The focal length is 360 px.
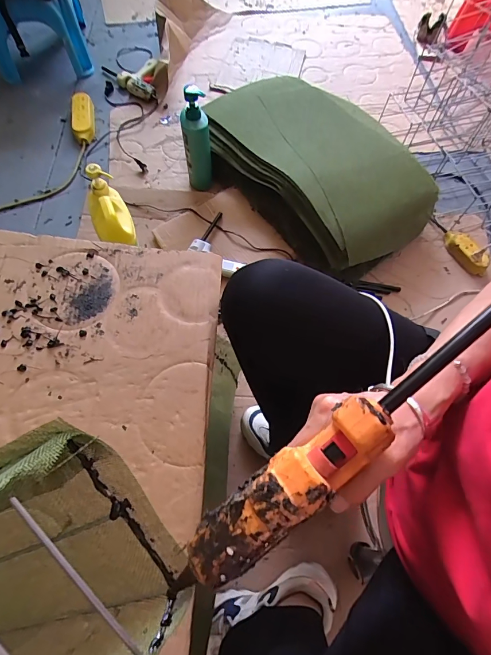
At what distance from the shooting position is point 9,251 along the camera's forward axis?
1.642 ft

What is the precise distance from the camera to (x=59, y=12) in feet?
3.50

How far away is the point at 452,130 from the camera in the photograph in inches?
41.52

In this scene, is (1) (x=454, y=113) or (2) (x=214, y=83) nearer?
(1) (x=454, y=113)

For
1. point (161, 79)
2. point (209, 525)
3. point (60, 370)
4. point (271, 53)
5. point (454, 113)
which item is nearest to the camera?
point (209, 525)

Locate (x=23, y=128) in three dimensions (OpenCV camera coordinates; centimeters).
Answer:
(-63.4, -56.8, 103.9)

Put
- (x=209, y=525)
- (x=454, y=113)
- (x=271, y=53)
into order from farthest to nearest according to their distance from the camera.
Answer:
(x=271, y=53) > (x=454, y=113) > (x=209, y=525)

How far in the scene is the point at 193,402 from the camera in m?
0.43

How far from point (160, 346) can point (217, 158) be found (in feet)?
2.26

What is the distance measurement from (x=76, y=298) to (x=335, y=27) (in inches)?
59.12

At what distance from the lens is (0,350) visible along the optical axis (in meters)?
0.45

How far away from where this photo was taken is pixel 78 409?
0.42 metres

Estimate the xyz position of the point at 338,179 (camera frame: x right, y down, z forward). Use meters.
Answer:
(0.218, -0.347, 0.854)

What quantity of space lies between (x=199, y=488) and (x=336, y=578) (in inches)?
16.77

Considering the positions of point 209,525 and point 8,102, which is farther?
point 8,102

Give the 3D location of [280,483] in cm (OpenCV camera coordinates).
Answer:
(2.2, 9.5, 22.2)

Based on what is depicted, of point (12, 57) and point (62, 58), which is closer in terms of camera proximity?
point (12, 57)

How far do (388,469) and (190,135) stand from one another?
864mm

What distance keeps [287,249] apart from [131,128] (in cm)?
64.1

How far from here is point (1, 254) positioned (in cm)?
49.8

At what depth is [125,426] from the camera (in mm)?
420

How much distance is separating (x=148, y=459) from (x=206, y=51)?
1422mm

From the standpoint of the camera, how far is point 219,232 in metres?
0.94
